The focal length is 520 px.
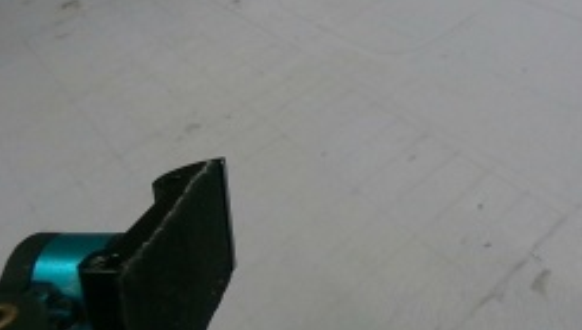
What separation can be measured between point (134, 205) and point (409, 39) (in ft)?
0.60

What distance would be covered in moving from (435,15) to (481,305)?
8.22 inches

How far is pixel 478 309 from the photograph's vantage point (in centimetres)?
17.8

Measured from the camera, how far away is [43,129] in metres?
0.33

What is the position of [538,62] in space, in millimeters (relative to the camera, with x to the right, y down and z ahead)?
(135, -56, 267)

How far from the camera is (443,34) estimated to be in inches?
12.06

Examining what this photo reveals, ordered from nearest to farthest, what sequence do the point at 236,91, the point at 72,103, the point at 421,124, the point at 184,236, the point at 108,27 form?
the point at 184,236, the point at 421,124, the point at 236,91, the point at 72,103, the point at 108,27

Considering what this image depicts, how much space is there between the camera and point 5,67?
1.324 ft

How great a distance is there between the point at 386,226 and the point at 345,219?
0.02m

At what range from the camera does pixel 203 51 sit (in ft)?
1.17

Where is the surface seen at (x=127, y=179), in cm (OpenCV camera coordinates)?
(-8.2, 0.7, 27.9)

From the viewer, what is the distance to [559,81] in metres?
0.25

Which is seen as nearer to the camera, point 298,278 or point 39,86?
point 298,278

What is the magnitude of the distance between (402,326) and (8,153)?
25.4 cm

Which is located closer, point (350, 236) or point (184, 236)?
point (184, 236)

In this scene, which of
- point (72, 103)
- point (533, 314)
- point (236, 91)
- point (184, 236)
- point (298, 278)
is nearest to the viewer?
point (184, 236)

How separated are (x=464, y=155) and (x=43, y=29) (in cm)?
35.8

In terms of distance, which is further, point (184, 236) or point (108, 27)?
point (108, 27)

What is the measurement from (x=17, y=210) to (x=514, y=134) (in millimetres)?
250

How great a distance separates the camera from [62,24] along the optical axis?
0.44 meters

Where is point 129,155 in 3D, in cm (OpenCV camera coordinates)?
(-8.5, -0.5, 29.3)

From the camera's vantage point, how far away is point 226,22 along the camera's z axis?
0.38 metres

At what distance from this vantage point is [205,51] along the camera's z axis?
356 millimetres
